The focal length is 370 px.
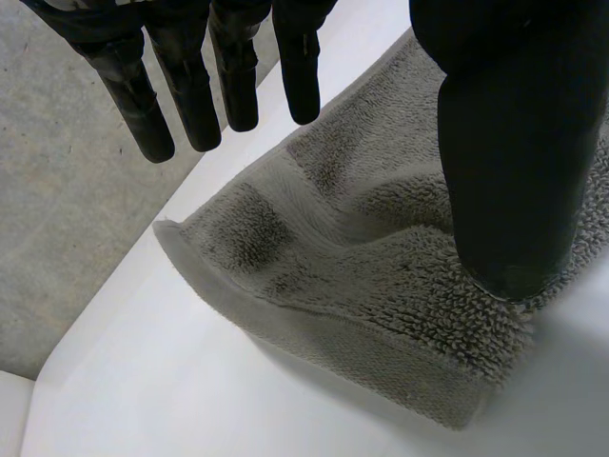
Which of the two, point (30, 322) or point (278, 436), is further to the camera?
point (30, 322)

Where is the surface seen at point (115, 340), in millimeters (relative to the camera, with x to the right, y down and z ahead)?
(-219, 125, 428)

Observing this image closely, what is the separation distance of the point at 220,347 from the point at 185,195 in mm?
343

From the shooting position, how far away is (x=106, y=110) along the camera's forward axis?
21.11 inches

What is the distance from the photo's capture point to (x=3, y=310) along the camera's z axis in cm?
53.0

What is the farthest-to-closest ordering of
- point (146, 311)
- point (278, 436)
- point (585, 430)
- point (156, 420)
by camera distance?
point (146, 311), point (156, 420), point (278, 436), point (585, 430)

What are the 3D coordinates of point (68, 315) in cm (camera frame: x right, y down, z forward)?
(-36.5, 13.0, 57.2)

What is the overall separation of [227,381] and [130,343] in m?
0.201

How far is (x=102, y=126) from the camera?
1.764 feet

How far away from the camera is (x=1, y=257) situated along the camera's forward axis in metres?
0.514

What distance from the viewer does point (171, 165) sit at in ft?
1.960

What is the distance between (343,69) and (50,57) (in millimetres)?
387

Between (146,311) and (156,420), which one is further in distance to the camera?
(146,311)

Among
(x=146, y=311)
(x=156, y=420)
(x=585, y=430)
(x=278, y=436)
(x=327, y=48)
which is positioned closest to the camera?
(x=585, y=430)

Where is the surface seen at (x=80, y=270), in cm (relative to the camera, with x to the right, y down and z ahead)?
(-34.4, 6.0, 56.6)

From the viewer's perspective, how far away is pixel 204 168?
0.578 meters

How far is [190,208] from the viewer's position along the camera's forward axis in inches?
20.60

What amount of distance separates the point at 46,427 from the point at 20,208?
28.8 centimetres

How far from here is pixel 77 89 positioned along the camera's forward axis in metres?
0.513

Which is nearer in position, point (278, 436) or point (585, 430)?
point (585, 430)

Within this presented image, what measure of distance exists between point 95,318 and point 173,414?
32.1cm

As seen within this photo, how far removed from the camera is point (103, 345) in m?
0.445

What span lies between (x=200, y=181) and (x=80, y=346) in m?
0.277
